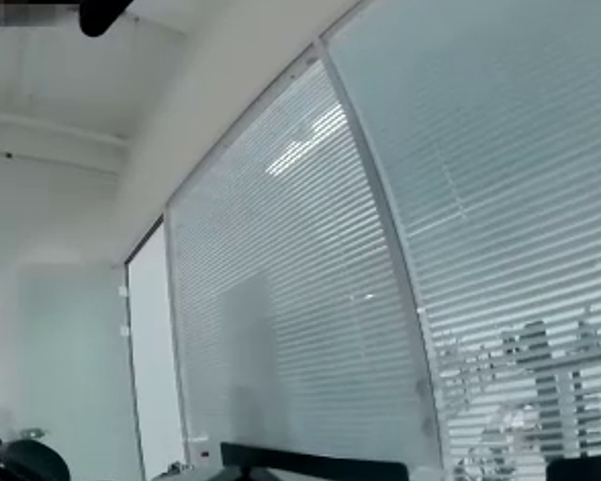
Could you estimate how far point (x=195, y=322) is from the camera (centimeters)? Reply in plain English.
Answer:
Point (x=195, y=322) sits about 136.6 centimetres away.
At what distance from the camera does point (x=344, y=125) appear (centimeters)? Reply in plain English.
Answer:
The depth is 96.2 centimetres.
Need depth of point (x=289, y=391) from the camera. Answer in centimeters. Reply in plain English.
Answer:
Somewhere near 91.1 centimetres.
